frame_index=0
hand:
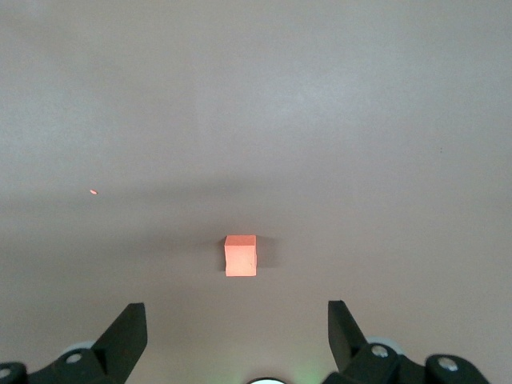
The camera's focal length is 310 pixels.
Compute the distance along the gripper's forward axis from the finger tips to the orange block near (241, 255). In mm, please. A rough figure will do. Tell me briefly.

The orange block near (241, 255): 422 millimetres.

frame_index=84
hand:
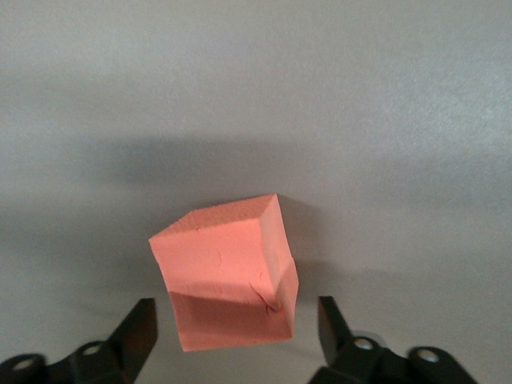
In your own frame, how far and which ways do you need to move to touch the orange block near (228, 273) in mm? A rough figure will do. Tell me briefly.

Roughly 3 millimetres to the left, 24 millimetres up and 15 millimetres back.

